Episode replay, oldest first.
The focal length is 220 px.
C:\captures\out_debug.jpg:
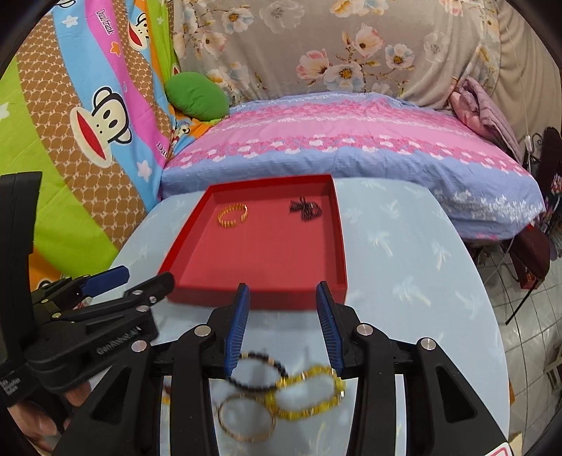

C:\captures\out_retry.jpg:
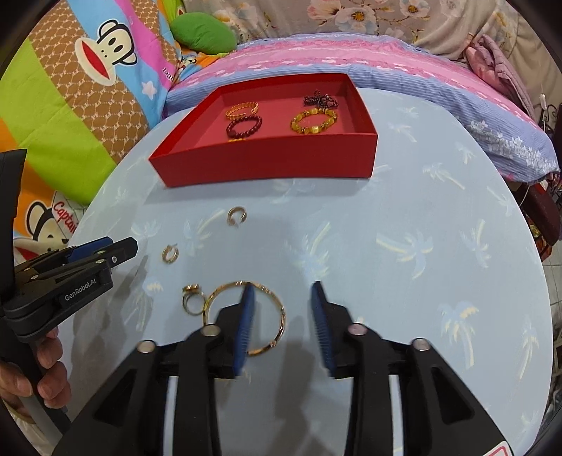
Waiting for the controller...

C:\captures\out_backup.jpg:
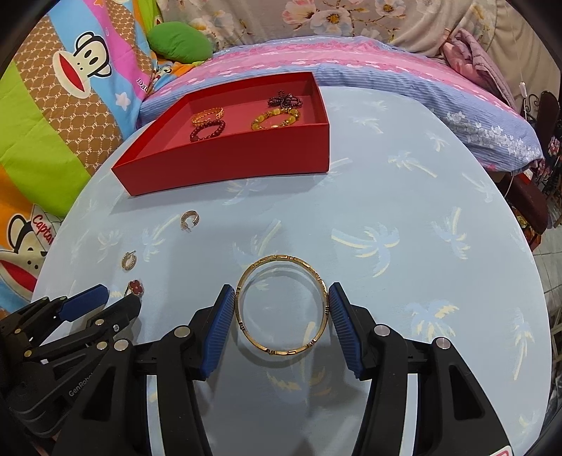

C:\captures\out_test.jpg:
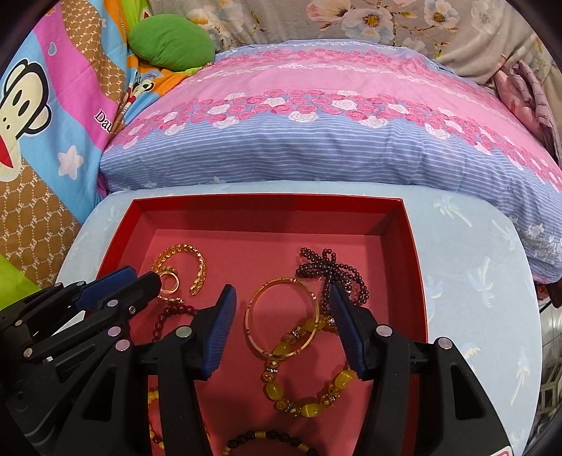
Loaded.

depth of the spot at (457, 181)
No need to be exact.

That's 208 mm.

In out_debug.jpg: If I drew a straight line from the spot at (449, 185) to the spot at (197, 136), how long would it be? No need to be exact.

~855 mm

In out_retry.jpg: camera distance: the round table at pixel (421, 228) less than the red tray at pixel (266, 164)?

Yep

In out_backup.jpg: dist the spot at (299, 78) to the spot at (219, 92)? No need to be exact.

Just about 147 mm.

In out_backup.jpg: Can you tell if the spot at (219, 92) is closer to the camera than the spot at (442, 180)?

Nope

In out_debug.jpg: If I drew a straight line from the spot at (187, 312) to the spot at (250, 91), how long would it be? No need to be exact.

Looks like 1196 mm.

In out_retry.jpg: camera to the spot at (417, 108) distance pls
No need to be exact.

286 mm.

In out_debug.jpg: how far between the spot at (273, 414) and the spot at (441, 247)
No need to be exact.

roughly 321 mm

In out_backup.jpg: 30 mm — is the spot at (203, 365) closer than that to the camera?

Nope

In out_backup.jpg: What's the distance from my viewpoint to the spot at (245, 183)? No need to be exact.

About 202 mm.

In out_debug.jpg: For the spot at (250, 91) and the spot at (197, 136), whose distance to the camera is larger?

the spot at (250, 91)

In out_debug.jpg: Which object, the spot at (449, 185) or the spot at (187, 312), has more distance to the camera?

The more distant is the spot at (449, 185).

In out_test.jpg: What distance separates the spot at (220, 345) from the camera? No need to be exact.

The depth is 86 mm.

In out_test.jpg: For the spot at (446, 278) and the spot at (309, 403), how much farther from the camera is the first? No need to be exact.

37 mm.

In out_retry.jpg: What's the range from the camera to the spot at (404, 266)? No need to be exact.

Its depth is about 145 mm.

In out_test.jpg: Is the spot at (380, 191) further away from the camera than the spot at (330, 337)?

Yep

